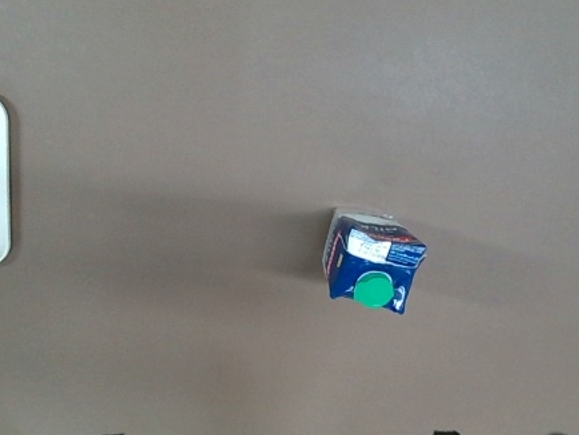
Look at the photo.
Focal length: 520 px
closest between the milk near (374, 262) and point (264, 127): milk near (374, 262)
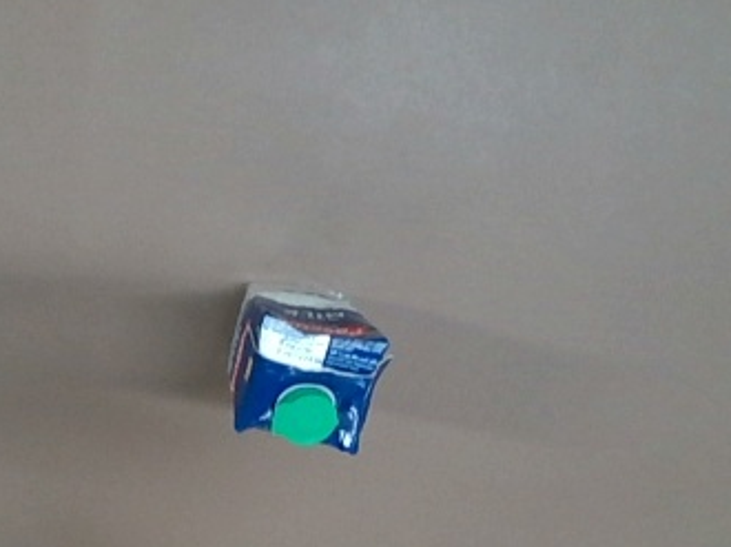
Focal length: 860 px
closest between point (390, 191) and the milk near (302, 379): milk near (302, 379)
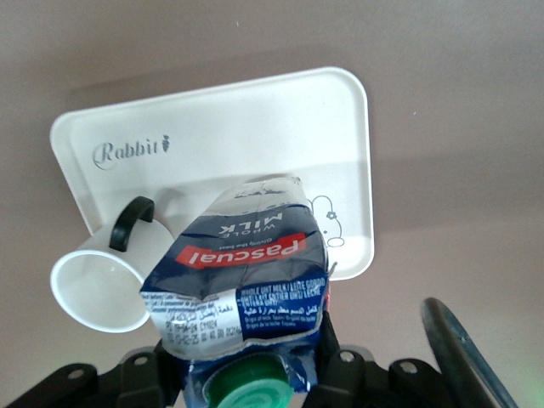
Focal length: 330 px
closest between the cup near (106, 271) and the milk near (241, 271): milk
